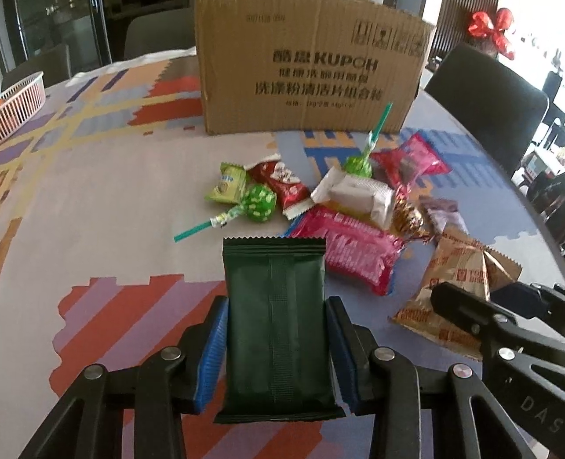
The surface at (487, 377) has a depth from the camera of 64 mm.
The estimated distance from the surface at (311, 157) to the surface at (323, 337) is 186 mm.
The image puts the surface at (356, 50) at a depth of 207 mm.
